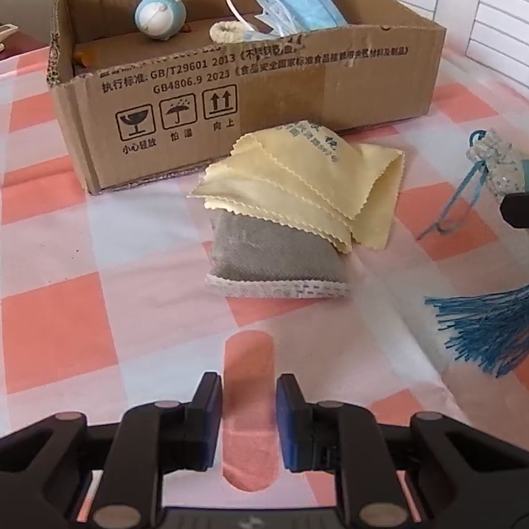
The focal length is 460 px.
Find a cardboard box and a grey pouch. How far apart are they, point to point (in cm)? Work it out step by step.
Cardboard box: pixel (149, 107), depth ≈ 22.2 cm
Grey pouch: pixel (260, 259), depth ≈ 20.6 cm
Difference across the image ≈ 9.9 cm
Depth difference = 22.2 - 20.6 = 1.6 cm
Distance = √(difference across the image² + depth difference²) = √(9.9² + 1.6²) = 10.0 cm
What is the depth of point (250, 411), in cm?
14.2
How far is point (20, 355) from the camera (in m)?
0.19
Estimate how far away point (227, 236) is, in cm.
21.3
